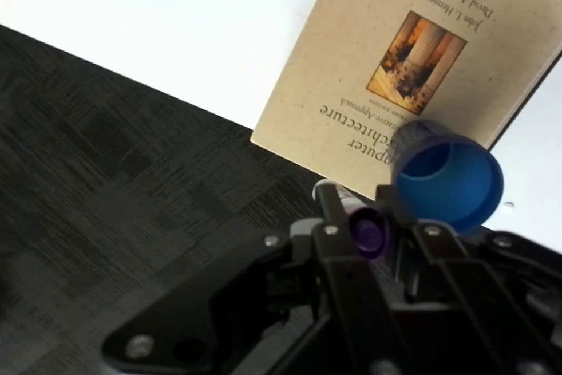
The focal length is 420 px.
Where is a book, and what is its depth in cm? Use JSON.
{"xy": [423, 62], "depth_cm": 34.0}
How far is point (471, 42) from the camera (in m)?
0.331
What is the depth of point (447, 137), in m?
0.289
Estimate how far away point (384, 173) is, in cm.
37.9
